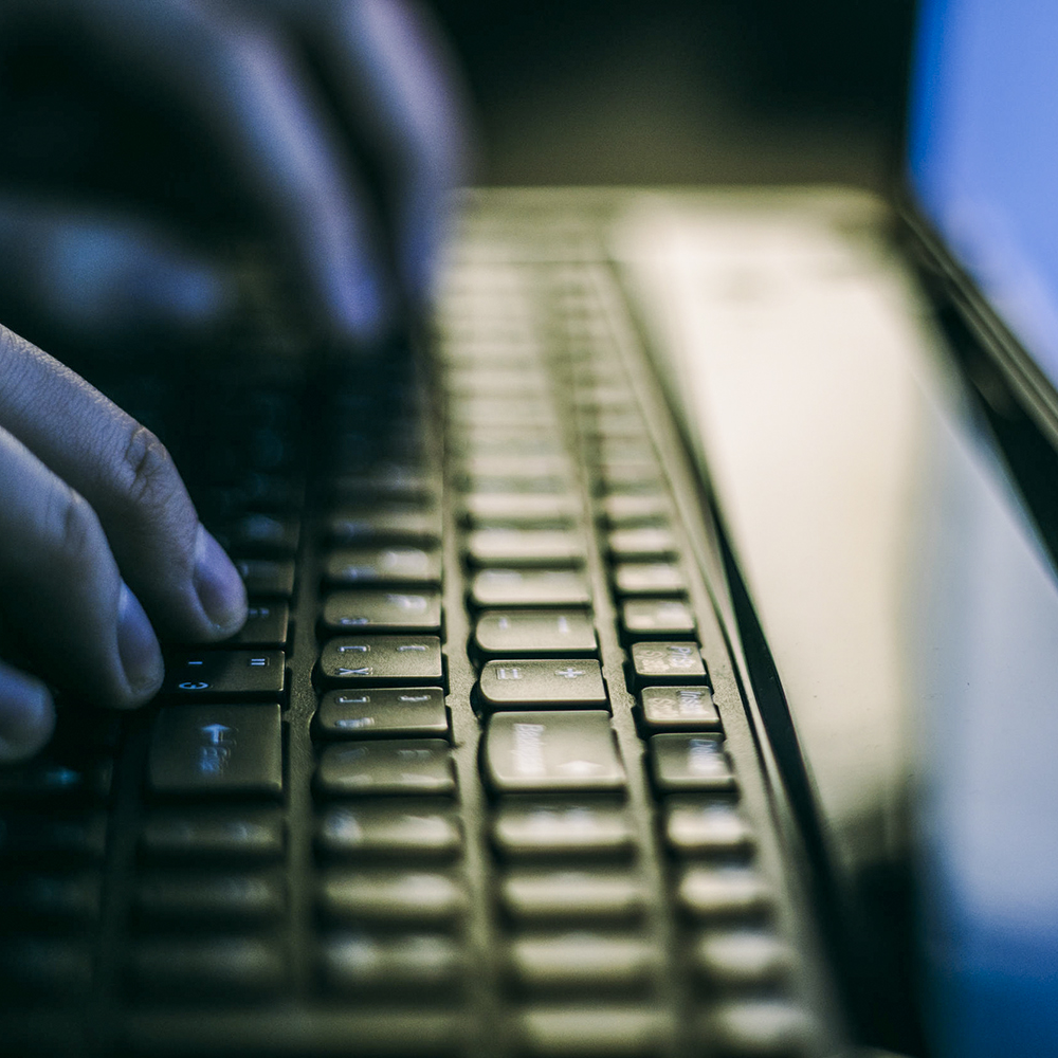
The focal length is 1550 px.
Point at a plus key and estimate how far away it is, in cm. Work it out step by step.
Position in the image: (542, 683)
Edge pixels: (479, 682), (605, 683)
Apparent span = sqrt((605 - 479)^2 + (683 - 682)^2) = 126 px
Real span ≈ 1.5 cm
Distance = focal length * real span / apparent span = 1550 * 1.5 / 126 = 18.5 cm
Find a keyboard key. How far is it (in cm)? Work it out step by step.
Position in the image: (208, 966)
Edge pixels: (132, 965), (285, 968)
Apparent span = sqrt((285 - 132)^2 + (968 - 965)^2) = 153 px
Real span ≈ 1.5 cm
Distance = focal length * real span / apparent span = 1550 * 1.5 / 153 = 15.2 cm
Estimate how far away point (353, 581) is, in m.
0.209
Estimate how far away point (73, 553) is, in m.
0.176
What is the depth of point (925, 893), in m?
0.176
